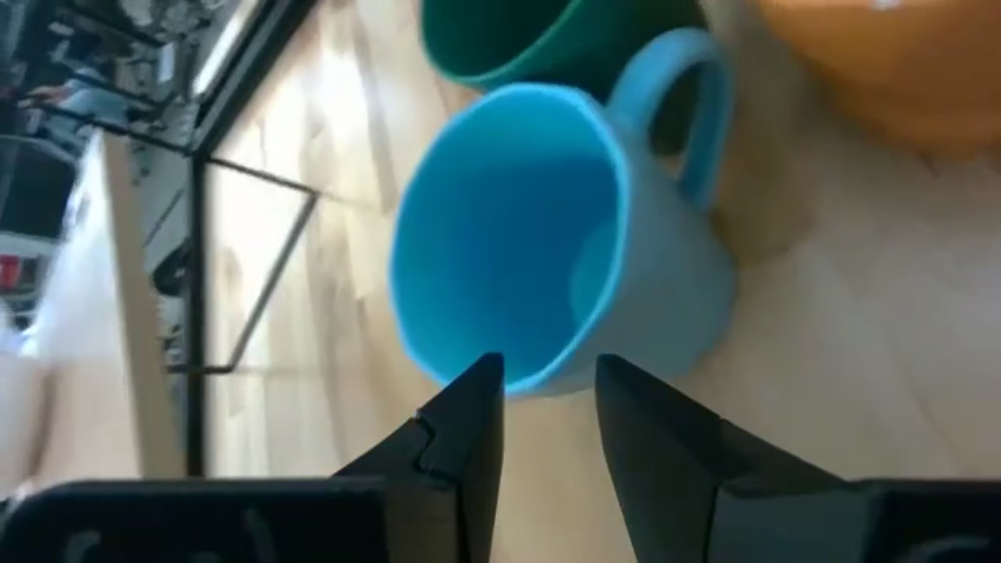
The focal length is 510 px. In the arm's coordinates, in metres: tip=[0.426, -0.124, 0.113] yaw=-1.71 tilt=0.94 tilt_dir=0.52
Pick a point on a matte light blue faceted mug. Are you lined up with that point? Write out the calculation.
Matte light blue faceted mug: at (560, 265)
Spot straight below the gripper: (567, 377)
Error right in the picture ~ -0.041 m
Error up in the picture ~ 0.057 m
Picture right, in the arm's axes = (cos(yaw), sin(yaw)) = (cos(-1.71), sin(-1.71)) = (-0.139, -0.990)
Picture up, in the arm's axes = (-sin(yaw), cos(yaw)) = (0.990, -0.139)
Move = error right * picture right + error up * picture up = -0.041 * (-0.139, -0.990) + 0.057 * (0.990, -0.139) = (0.062, 0.033) m
Target = tip + move = (0.426, -0.124) + (0.062, 0.033) = (0.488, -0.091) m
Distance to move = sqrt(0.062**2 + 0.033**2) = 0.070 m
Lined up (within 0.02 m)? 0.070 >= 0.02, so no
